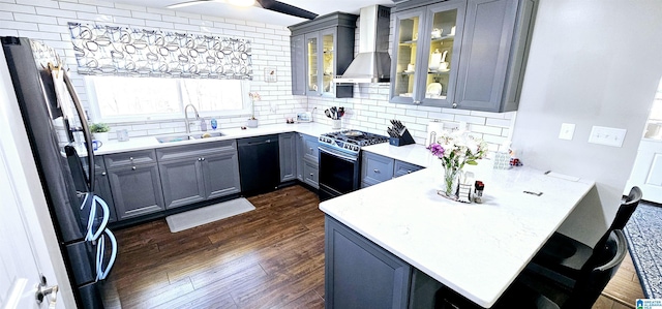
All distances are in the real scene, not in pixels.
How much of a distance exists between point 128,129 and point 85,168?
1.88 m

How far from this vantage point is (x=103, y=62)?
2818 millimetres

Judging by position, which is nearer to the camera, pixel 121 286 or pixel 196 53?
pixel 121 286

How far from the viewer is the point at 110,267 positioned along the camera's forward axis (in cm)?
163

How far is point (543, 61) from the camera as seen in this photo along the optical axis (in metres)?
2.09

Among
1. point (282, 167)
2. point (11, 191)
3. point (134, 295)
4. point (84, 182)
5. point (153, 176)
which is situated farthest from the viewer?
point (282, 167)

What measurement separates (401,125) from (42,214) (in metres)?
2.75

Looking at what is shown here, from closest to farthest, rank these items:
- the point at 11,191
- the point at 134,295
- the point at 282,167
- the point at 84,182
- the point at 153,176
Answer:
the point at 11,191 → the point at 84,182 → the point at 134,295 → the point at 153,176 → the point at 282,167

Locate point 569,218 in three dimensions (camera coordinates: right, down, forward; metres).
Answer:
(1.88, 0.51, 2.13)

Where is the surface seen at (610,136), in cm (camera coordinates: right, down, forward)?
(194, -12, 187)

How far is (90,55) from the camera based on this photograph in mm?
2742

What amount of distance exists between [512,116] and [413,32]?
3.97 feet

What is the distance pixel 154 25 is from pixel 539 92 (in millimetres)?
3886

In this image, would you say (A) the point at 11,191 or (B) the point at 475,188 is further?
(B) the point at 475,188

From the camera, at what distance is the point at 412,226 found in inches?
51.0

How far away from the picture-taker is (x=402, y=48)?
9.00 ft

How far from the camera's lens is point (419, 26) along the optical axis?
249 cm

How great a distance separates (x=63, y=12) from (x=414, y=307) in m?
3.85

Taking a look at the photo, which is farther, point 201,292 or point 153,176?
point 153,176

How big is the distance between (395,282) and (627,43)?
2140 millimetres

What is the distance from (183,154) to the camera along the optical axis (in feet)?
10.0

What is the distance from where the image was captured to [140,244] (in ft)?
8.55

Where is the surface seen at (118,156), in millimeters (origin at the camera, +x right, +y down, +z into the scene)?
(-2109, 21, 2674)
